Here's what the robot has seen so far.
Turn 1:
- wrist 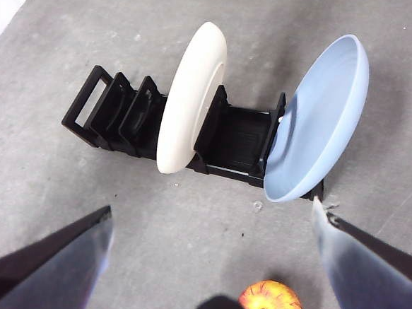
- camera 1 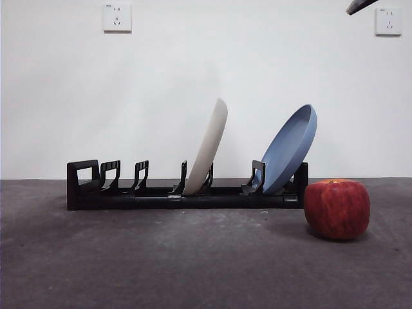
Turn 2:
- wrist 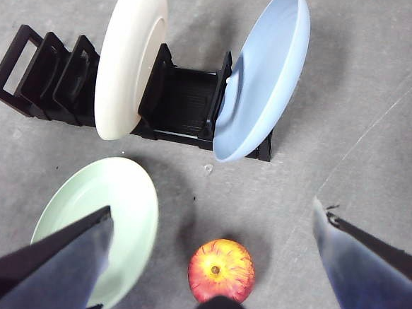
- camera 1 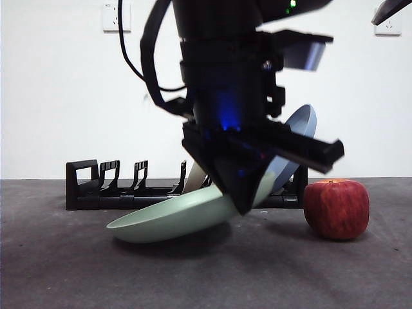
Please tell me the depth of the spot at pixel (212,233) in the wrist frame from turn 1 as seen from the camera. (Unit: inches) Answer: Maybe 17.1 inches.
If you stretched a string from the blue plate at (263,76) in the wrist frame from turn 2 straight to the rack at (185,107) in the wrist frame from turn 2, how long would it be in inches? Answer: They're about 5.3 inches apart.
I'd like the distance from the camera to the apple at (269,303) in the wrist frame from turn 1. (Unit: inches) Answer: It's roughly 12.6 inches from the lens.
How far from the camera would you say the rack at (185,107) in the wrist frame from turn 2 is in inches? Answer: I'd say 18.2 inches.
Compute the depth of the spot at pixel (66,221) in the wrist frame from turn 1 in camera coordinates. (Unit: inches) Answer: About 20.4 inches from the camera.
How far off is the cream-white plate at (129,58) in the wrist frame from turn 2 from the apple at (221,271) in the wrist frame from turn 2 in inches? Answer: Best guess: 9.0 inches.
